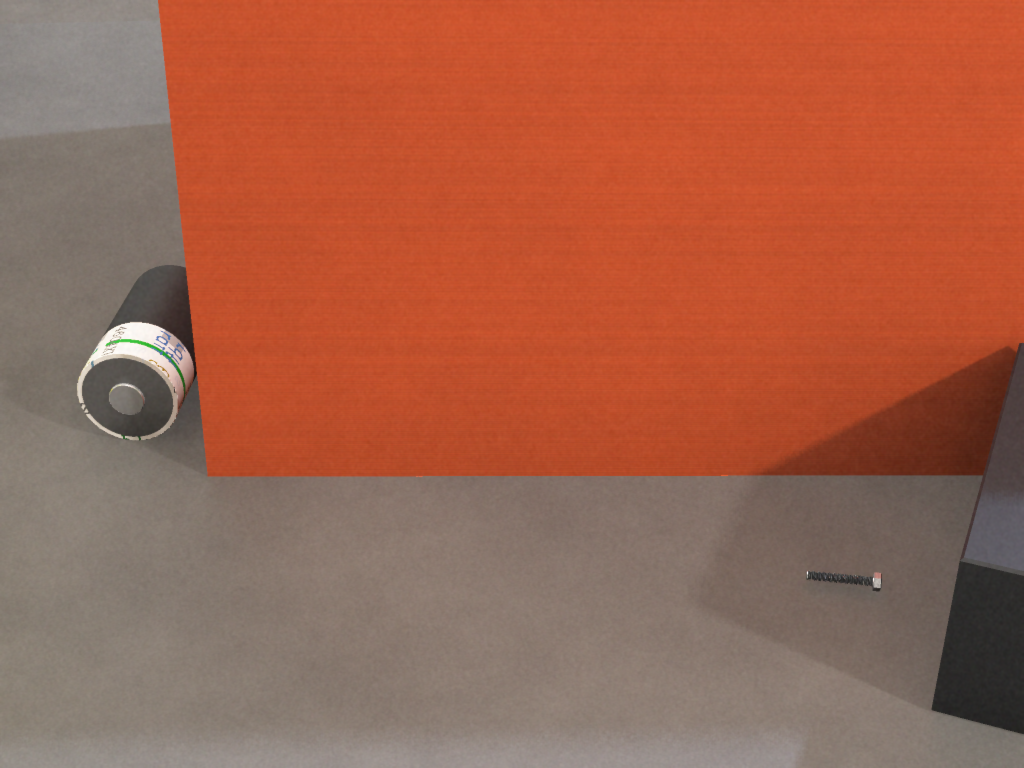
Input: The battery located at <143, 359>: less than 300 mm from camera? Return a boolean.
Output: False
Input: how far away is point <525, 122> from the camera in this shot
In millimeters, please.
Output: 461
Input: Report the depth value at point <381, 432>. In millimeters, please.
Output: 515
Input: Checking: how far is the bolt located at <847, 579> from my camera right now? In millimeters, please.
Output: 476
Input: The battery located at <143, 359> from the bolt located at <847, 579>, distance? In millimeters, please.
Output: 227
